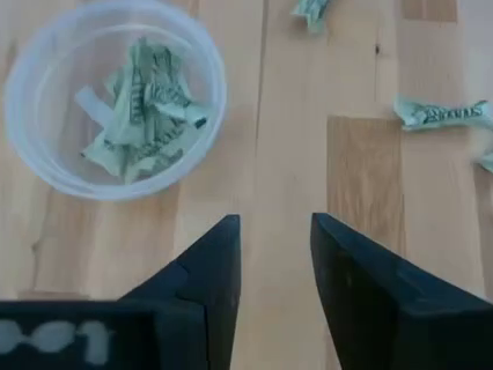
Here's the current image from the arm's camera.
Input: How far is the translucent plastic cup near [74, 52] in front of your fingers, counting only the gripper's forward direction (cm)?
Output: It's 11.7cm.
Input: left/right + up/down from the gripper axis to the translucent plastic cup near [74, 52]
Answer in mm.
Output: Go 104mm to the left and 44mm up.
